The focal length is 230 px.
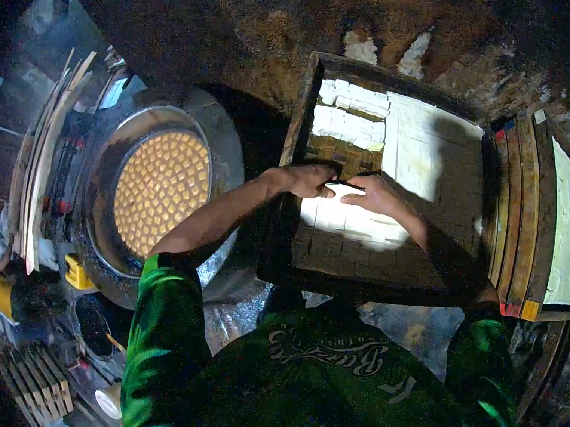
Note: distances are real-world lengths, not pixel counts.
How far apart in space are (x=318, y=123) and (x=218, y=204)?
33.4cm

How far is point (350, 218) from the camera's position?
503mm

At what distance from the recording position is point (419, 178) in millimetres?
510

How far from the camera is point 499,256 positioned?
47.0 centimetres

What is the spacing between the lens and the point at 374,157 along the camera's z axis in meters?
0.545

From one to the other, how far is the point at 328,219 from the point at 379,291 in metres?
0.206

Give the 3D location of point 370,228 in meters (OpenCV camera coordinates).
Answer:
(0.195, 0.035, 0.500)

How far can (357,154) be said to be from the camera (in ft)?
1.793

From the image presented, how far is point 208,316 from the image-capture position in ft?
4.742

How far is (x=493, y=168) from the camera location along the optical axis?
0.514 meters

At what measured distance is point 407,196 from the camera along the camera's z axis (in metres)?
0.516

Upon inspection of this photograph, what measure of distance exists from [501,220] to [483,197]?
0.108 metres

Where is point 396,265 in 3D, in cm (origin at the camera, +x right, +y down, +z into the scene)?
(25.5, 12.1, 48.0)

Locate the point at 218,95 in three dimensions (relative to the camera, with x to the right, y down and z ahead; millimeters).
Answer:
(-324, -548, 949)

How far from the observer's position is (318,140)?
0.550 meters
